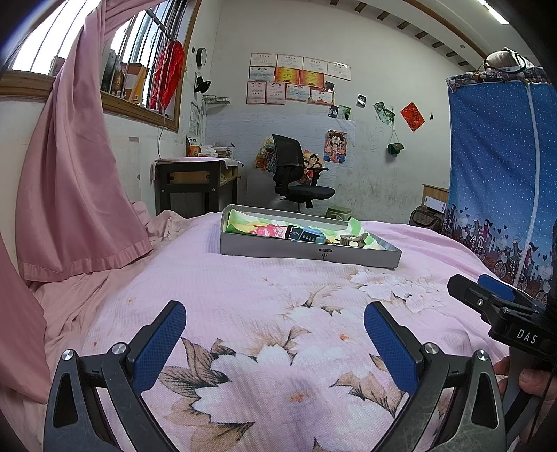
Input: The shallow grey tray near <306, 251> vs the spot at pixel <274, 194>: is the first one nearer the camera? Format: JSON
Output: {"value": true}
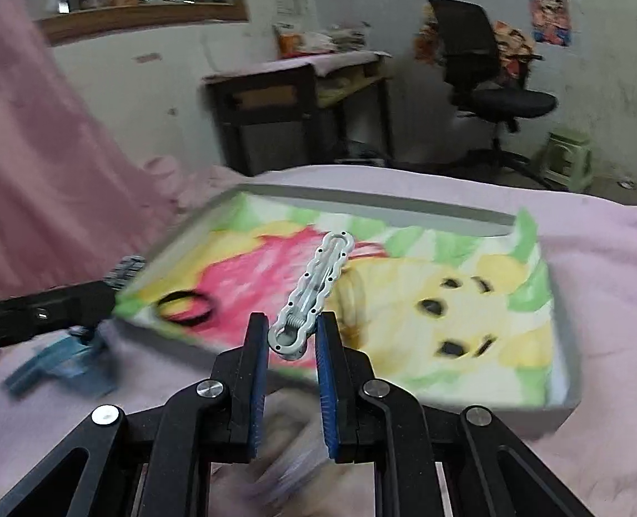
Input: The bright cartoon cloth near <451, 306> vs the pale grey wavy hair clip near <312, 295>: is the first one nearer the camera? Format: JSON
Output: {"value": false}
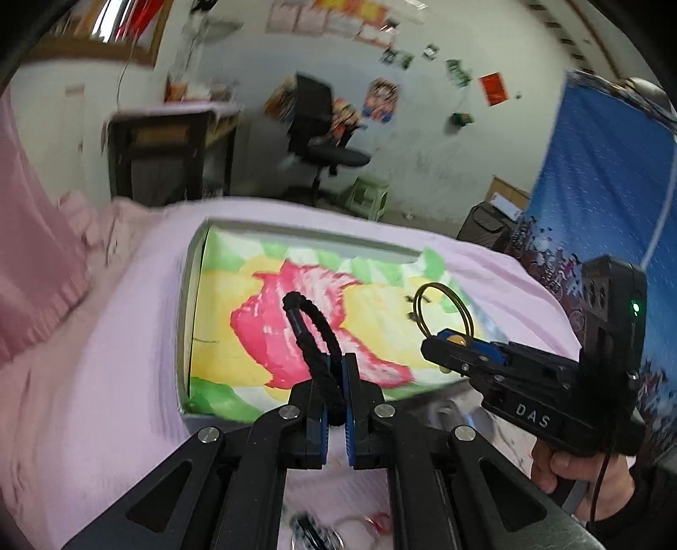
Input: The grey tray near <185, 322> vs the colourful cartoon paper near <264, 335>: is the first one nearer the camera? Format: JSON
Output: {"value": true}
